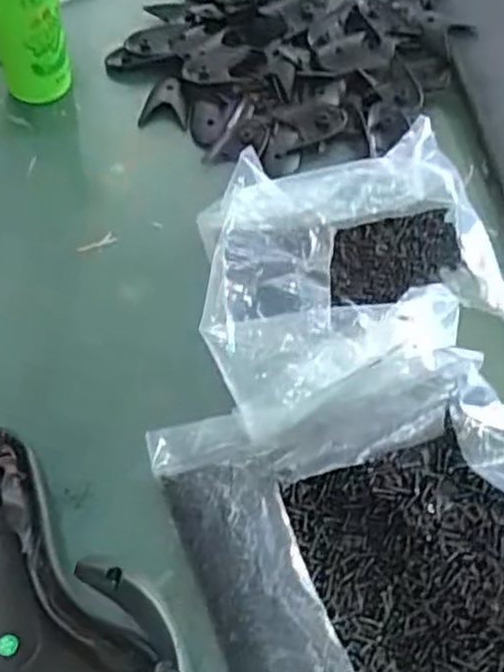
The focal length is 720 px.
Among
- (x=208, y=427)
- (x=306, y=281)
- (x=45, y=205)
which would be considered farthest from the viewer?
(x=45, y=205)

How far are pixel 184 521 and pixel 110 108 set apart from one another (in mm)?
385

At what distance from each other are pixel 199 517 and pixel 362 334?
15.9 cm

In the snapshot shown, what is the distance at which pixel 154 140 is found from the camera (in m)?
0.622

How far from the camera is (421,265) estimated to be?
0.546 meters

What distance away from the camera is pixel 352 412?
0.469 m

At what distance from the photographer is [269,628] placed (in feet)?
1.237

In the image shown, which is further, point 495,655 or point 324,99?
point 324,99

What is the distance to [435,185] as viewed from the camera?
1.764ft

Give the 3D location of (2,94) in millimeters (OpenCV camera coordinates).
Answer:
(-215, -205, 638)

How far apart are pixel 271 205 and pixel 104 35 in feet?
0.882

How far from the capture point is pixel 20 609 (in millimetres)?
365

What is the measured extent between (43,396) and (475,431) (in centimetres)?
28.9

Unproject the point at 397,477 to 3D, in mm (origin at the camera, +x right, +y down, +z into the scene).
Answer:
(90, 88, 434)

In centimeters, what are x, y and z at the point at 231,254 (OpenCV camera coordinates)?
(-1.4, -5.5, 50.8)

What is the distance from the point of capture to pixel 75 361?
50.3 cm

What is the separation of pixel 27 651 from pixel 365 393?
10.07 inches

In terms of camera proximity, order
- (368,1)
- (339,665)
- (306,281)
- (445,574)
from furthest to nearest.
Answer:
(368,1)
(306,281)
(445,574)
(339,665)

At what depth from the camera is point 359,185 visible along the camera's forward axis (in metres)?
0.546

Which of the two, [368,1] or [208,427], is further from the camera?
[368,1]

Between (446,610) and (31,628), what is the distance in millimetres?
228

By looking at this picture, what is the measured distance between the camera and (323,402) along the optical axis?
0.460m

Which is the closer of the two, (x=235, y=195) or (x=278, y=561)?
(x=278, y=561)
